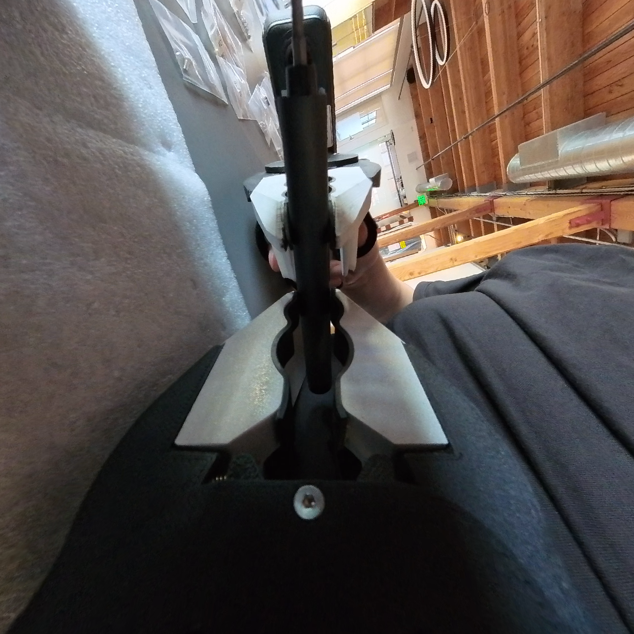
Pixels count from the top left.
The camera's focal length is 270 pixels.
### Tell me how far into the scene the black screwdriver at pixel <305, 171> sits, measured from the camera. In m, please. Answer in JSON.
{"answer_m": 0.10}

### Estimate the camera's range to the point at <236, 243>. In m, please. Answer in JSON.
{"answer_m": 0.17}

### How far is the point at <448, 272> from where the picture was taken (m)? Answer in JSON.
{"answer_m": 4.71}

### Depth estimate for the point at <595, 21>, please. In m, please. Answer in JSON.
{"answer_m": 2.47}

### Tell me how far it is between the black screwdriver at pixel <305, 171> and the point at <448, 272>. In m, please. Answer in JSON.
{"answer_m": 5.22}

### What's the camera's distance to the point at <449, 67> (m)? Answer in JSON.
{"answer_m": 4.90}

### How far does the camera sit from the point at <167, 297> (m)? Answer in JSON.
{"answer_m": 0.11}

